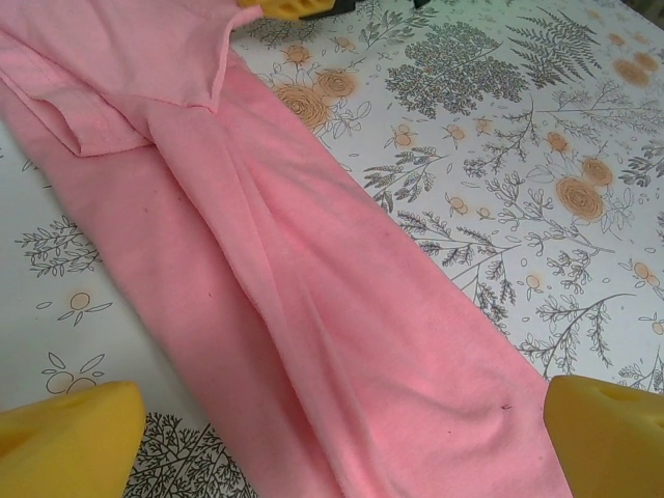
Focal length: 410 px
* **farthest of the spot at x=342, y=125 and the pink cloth at x=311, y=280:** spot at x=342, y=125
* **the spot at x=0, y=223 camera depth (centimeters):** 19.7
* **lens-to-spot at x=342, y=453 distance (centimeters):** 17.1
* **depth reading for the spot at x=451, y=48 (centimeters):** 35.9
* **range to the spot at x=193, y=352 (centimeters):** 18.7
* **camera depth of the spot at x=257, y=191 (centimeters):** 22.0
* **depth of the spot at x=553, y=104 (centimeters):** 35.4
